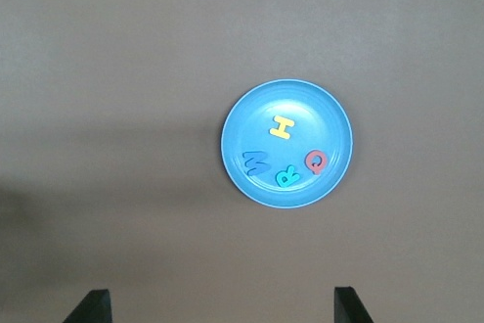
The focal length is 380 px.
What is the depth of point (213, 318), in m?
0.649
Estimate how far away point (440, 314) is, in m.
0.648
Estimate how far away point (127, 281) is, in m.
0.636
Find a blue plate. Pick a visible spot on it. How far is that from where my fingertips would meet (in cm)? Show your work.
Where the fingertips would meet: pixel (223, 293), depth ~ 16.4 cm
Blue plate: pixel (286, 141), depth ~ 58.6 cm
Ahead = object depth - fingertip depth = 58.6 - 16.4 = 42.2 cm
Right of the fingertips ~ 7.0 cm
Down from the fingertips ~ -8.1 cm
Distance = sqrt(ahead**2 + right**2 + down**2) = sqrt(42.2**2 + 7.0**2 + (-8.1)**2) = 43.5 cm
